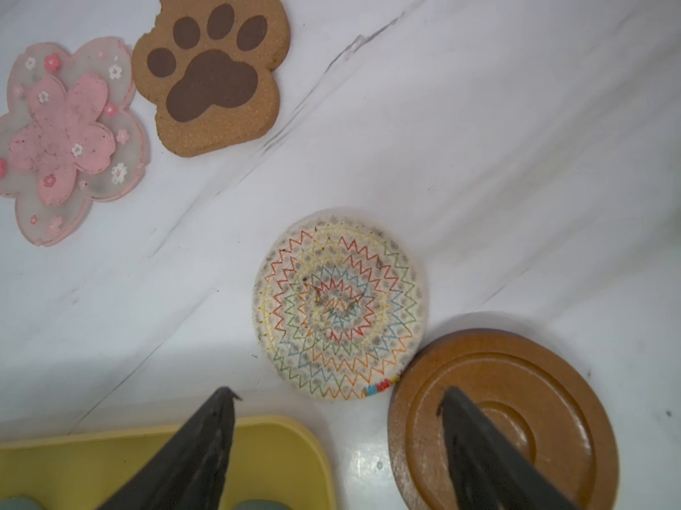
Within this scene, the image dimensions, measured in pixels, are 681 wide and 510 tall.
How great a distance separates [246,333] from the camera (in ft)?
0.614

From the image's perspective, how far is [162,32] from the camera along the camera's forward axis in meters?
0.197

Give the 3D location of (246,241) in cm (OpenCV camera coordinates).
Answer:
(-6.2, -0.9, 18.8)

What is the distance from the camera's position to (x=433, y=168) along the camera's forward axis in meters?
0.171

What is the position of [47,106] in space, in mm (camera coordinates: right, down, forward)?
(-233, -111, 216)

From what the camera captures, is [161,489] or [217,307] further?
[217,307]

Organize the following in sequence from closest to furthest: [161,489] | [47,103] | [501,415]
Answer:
[161,489], [501,415], [47,103]

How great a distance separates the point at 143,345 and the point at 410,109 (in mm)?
230

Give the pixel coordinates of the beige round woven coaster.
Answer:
(339, 304)

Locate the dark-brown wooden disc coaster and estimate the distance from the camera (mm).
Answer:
(556, 398), 150 mm

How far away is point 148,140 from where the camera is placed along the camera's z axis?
20.2 centimetres

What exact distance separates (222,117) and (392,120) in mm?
112

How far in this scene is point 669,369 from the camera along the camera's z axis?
0.151 meters

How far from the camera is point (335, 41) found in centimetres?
18.2

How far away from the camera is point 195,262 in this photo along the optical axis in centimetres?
19.4

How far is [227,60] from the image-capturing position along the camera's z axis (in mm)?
187

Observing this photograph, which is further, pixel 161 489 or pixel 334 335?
pixel 334 335

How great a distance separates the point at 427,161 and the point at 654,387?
15.9cm

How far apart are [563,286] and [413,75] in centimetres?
14.3
